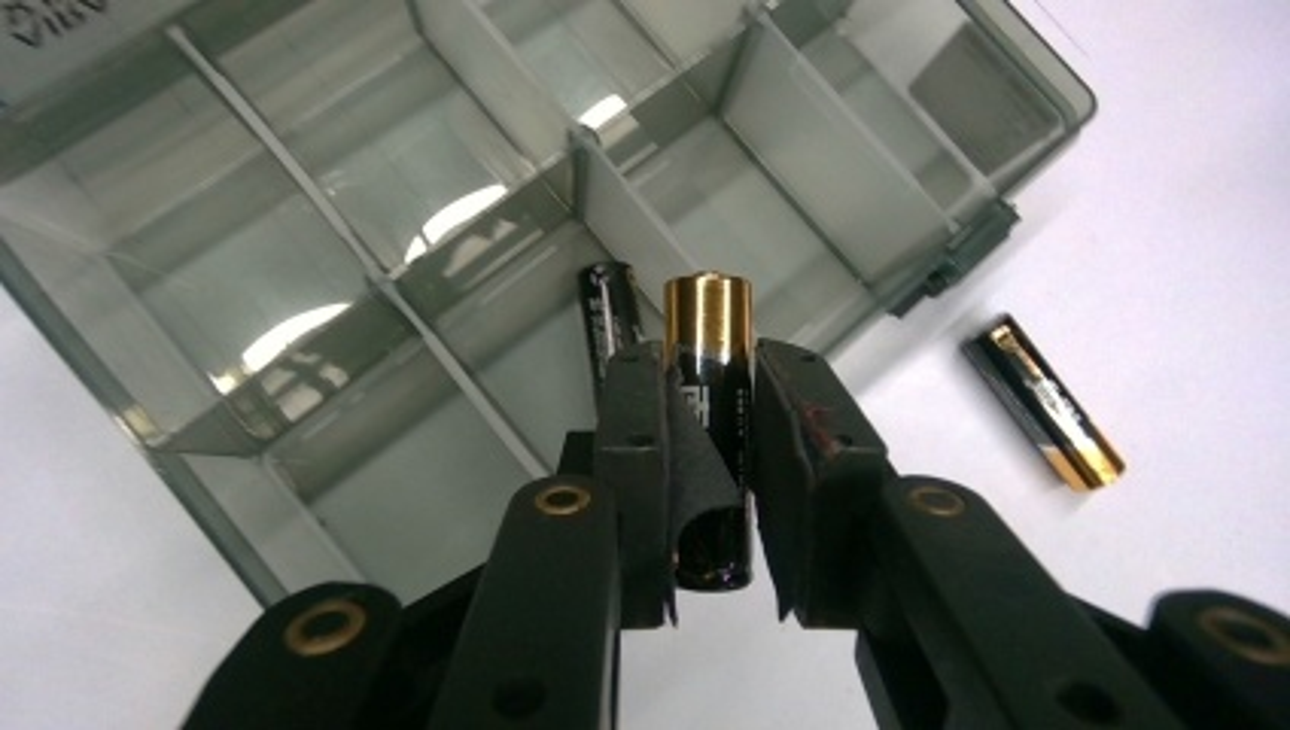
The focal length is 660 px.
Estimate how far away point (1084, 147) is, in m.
0.194
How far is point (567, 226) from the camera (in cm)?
16.8
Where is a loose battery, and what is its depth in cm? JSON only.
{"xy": [1048, 403], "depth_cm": 16.4}
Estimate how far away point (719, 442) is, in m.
0.093
